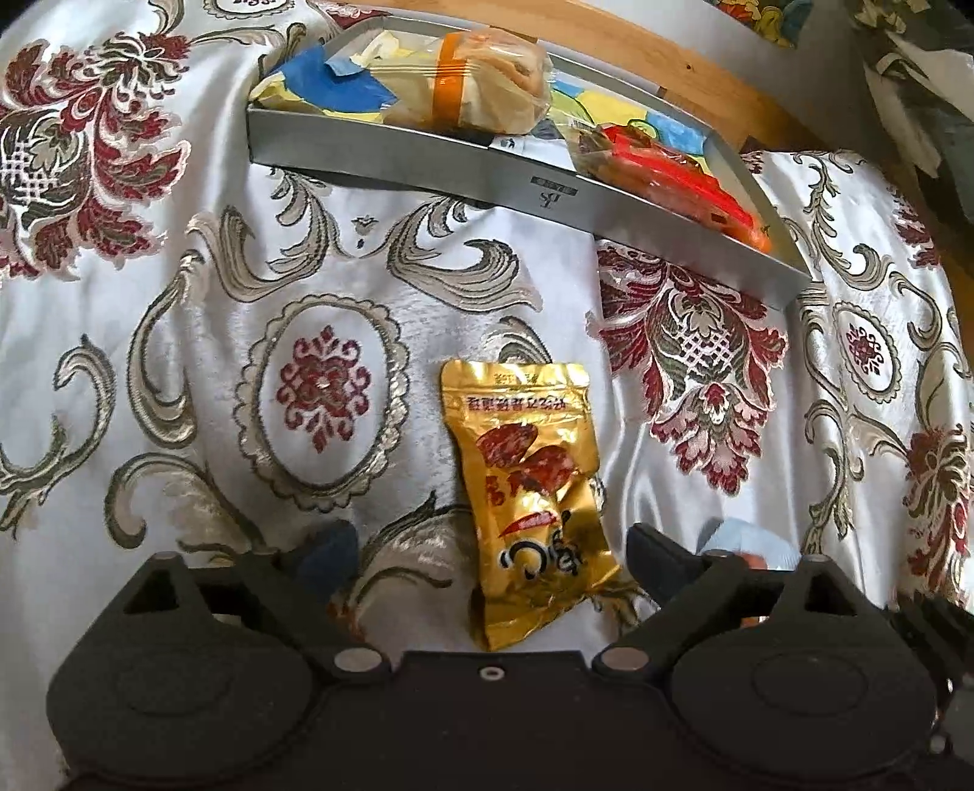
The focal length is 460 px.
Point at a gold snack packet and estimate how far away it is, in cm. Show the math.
Position in the image: (531, 494)
Endpoints: (512, 363), (559, 617)
Size in pixels = sqrt((559 - 512)**2 + (617 - 363)**2) = 258 px
Physical size ~ 9.7 cm
Depth = focal length * physical size / size in pixels = 460 * 9.7 / 258 = 17.3 cm
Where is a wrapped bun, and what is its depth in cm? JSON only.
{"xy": [487, 83], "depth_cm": 16.9}
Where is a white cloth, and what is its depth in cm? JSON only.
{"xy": [182, 395], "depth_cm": 13.5}
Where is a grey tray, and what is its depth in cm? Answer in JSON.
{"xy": [536, 182], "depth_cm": 20.4}
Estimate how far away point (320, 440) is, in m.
0.145
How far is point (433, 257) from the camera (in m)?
0.191
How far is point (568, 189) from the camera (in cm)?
20.5
